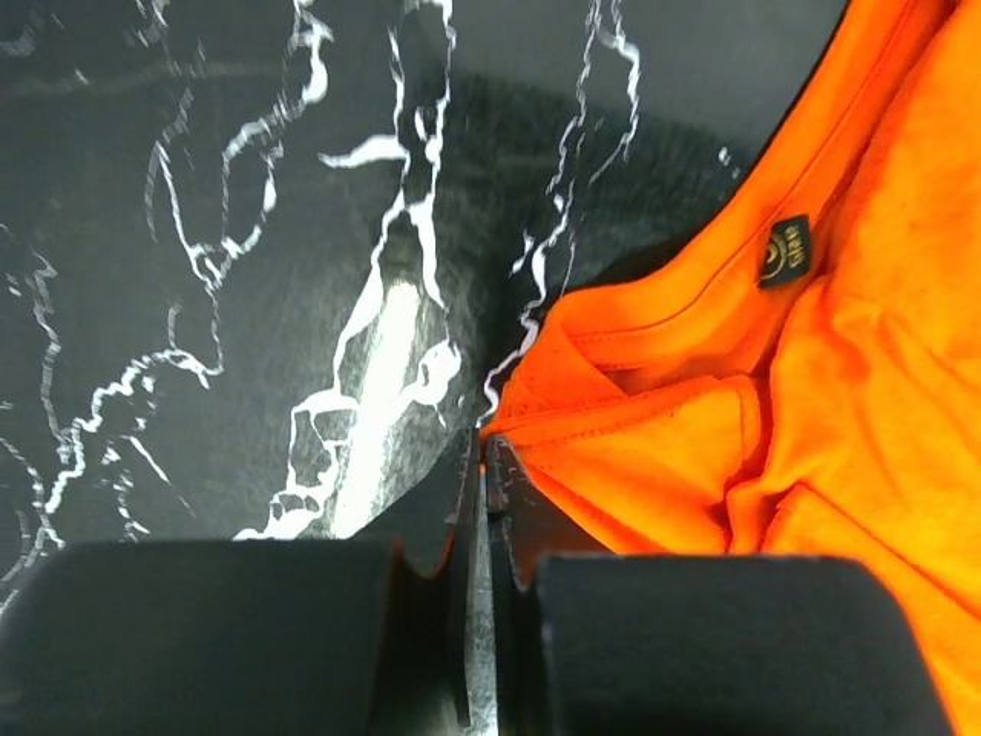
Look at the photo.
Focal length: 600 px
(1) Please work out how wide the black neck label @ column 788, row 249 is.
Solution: Around 1.1 centimetres across.
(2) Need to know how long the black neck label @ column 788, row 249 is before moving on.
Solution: Around 1.7 centimetres, longest side.
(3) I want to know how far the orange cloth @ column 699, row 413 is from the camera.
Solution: Maybe 16.0 centimetres.
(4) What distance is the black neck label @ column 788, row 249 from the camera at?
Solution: The depth is 15.7 centimetres.
